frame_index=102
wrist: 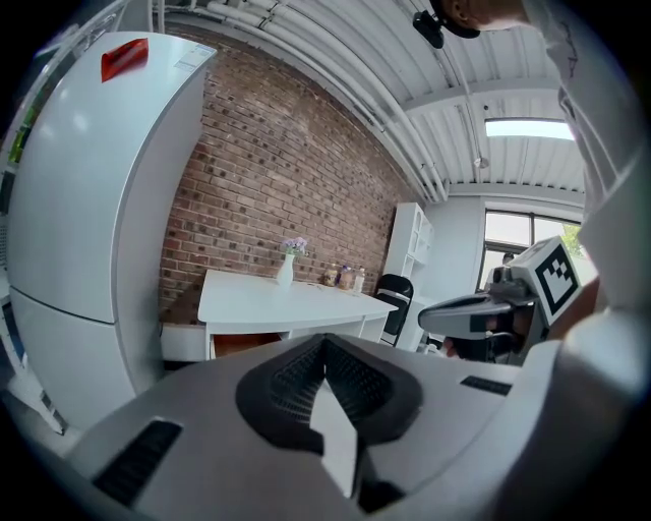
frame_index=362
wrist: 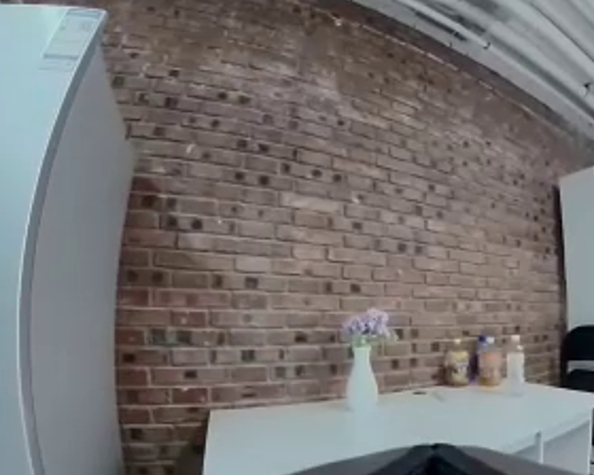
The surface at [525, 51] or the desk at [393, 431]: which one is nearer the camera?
desk at [393, 431]
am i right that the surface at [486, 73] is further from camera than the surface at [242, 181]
yes
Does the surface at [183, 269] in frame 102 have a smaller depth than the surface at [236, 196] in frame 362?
yes
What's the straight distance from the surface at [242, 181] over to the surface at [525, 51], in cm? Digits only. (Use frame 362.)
162.5
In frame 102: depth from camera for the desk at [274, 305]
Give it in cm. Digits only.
61.3
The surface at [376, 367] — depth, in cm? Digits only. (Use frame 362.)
110.6
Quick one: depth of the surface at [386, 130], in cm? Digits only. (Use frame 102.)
139.8
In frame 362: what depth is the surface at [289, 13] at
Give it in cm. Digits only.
136.8
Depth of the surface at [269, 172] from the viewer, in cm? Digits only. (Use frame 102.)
92.7
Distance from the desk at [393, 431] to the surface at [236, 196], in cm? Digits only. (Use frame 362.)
88.1
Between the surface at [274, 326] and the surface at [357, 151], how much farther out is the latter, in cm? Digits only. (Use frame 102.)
84.1
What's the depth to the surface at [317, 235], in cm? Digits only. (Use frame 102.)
125.3
